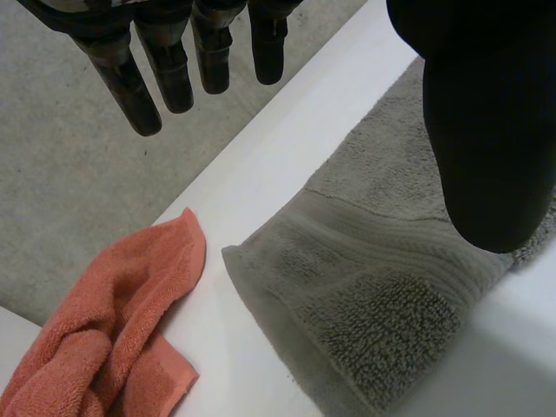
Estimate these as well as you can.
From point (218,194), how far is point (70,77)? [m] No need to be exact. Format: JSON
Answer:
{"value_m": 0.33}
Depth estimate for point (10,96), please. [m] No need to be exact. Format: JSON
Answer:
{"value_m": 0.53}
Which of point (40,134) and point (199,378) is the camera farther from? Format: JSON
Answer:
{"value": "point (40,134)"}
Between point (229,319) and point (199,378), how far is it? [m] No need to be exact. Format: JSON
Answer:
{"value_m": 0.05}
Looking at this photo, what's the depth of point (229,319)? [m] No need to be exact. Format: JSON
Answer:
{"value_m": 0.27}
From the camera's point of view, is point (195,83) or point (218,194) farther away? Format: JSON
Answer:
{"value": "point (195,83)"}
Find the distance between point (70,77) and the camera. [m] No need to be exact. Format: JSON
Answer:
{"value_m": 0.56}
